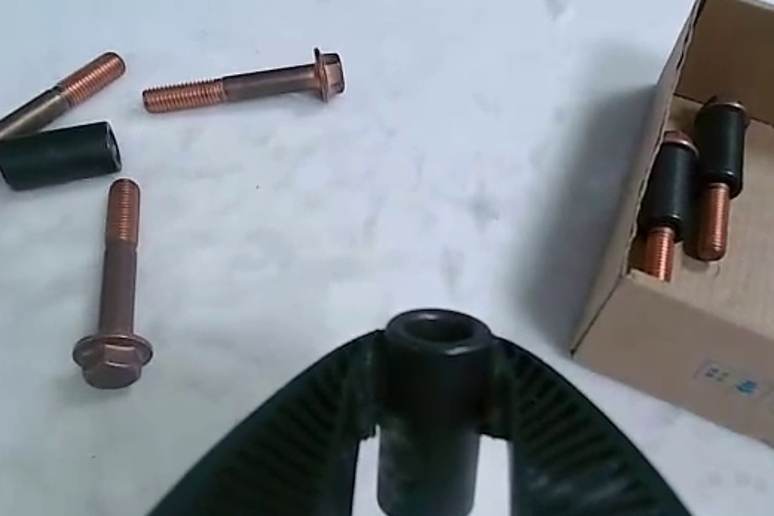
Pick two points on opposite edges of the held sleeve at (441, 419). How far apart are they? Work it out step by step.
True size ~ 1.9 cm
Opposite edges: (379, 417), (485, 421)
Apparent size = sqrt((485 - 379)**2 + (421 - 417)**2) = 106 px
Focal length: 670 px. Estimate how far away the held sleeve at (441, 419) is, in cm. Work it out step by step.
Depth = focal length * true size / apparent size = 670 * 1.9 / 106 = 12.0 cm
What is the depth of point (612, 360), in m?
0.190
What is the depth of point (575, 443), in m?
0.102
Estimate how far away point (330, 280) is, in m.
0.210
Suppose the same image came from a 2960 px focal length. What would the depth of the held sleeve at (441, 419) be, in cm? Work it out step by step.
Depth = focal length * true size / apparent size = 2960 * 1.9 / 106 = 53.1 cm
